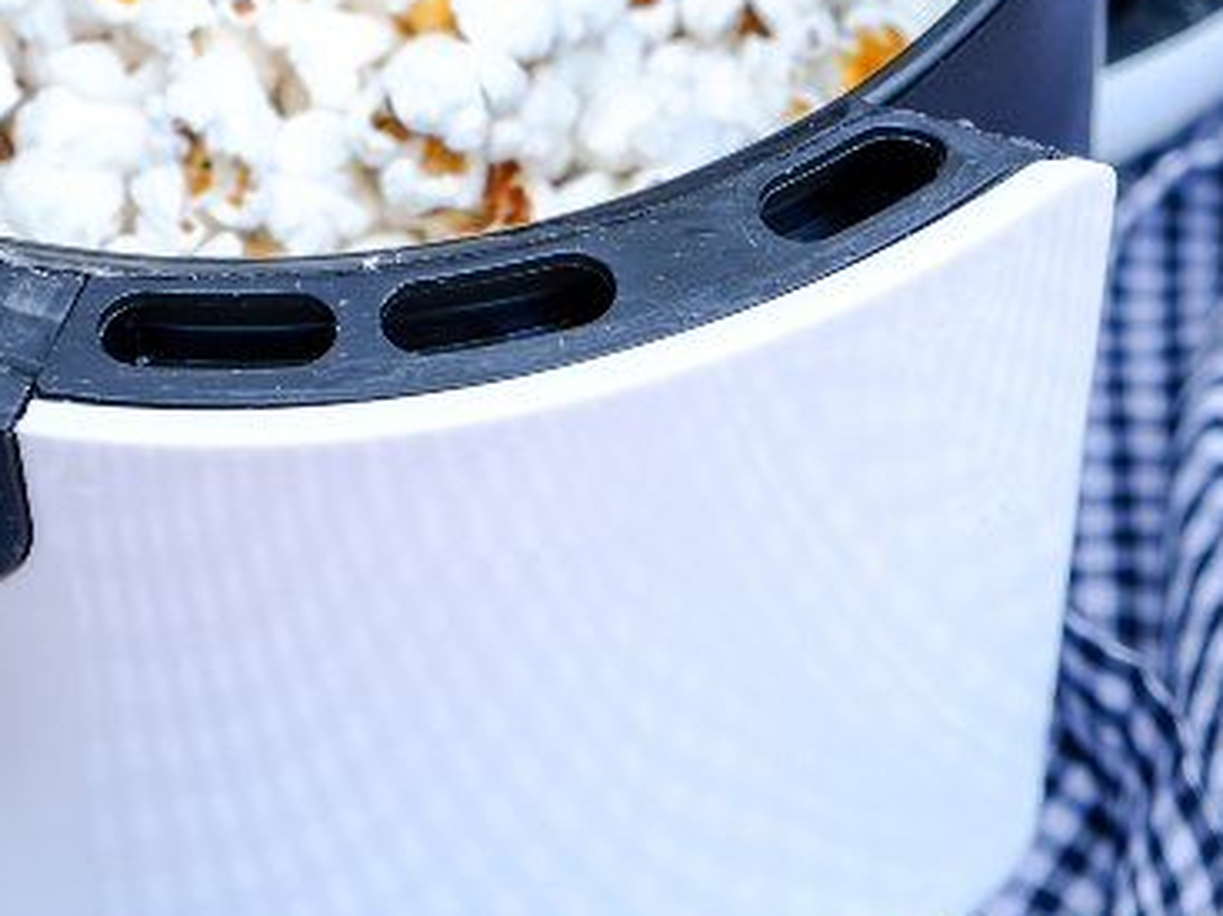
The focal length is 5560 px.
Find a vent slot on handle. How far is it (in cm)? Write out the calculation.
Position in the image: (501, 304)
Endpoints: (384, 324), (618, 284)
Apparent size = √((618 - 384)² + (324 - 284)²) = 237 px
True size ≈ 2.4 cm
Distance = focal length · true size / apparent size = 5560 · 2.4 / 237 = 56.3 cm
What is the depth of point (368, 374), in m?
0.547
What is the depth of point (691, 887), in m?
0.622
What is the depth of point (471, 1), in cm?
65.2
